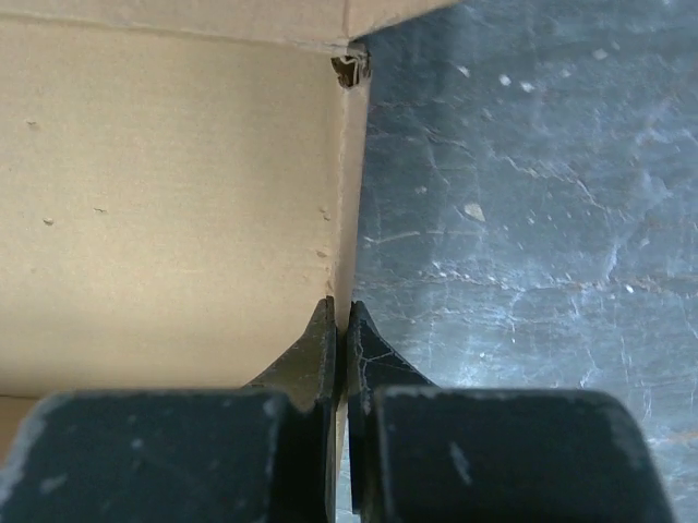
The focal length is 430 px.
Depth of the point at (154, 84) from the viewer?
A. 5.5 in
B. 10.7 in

A. 5.5 in

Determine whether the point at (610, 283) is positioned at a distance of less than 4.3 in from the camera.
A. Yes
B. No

B. No

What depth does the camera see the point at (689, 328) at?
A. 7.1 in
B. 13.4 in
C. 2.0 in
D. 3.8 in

A. 7.1 in

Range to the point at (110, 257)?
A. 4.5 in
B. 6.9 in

B. 6.9 in

